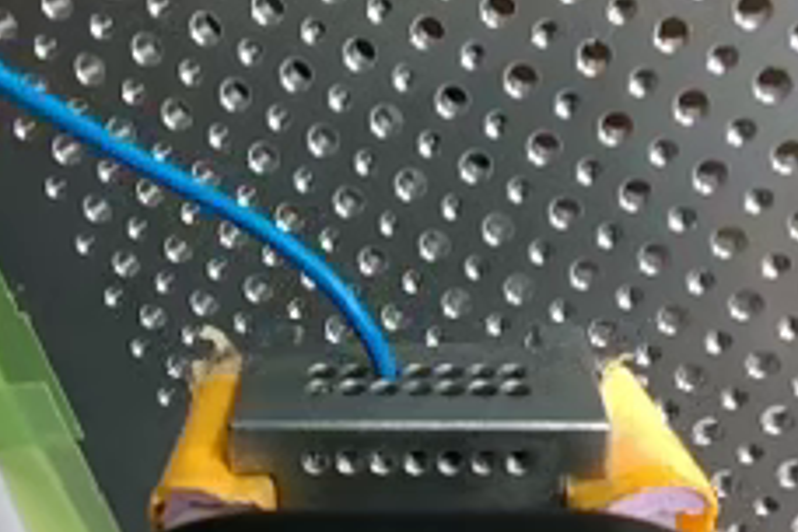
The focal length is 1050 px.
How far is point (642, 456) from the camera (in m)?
0.114
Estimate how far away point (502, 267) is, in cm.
30.9
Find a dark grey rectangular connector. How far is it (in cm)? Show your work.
Position in the image: (470, 435)
Edges: (231, 442), (604, 416)
Size in pixels = √((604 − 231)² + (442 − 416)²) = 374 px
Real size ≈ 4.0 cm
Distance from the camera = focal length × real size / size in pixels = 1050 × 4.0 / 374 = 11.2 cm
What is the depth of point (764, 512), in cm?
32.8
